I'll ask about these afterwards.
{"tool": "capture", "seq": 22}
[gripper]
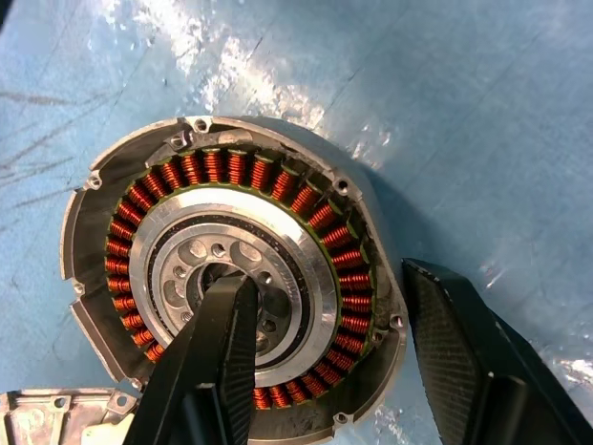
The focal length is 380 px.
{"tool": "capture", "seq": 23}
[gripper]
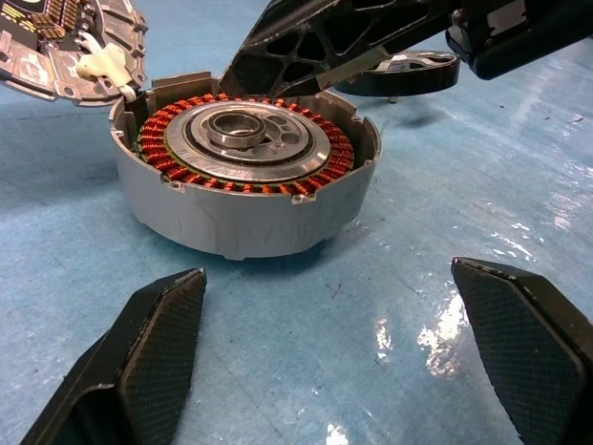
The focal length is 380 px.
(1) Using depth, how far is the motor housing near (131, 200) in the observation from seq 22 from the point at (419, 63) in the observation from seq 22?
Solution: Just about 8.7 cm.
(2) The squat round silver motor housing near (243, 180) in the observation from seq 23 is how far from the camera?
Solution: 11.3 cm.
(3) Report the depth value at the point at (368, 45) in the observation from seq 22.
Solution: Roughly 10.3 cm.
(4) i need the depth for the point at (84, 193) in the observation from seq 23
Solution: Its depth is about 14.3 cm.
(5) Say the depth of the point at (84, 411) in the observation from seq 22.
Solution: Close to 11.7 cm.
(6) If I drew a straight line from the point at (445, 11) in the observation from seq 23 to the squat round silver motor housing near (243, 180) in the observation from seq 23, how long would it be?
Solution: ~6.9 cm
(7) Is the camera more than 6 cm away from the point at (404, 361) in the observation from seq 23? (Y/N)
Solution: Y.
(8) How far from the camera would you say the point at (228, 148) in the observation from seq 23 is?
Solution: The depth is 12.2 cm.
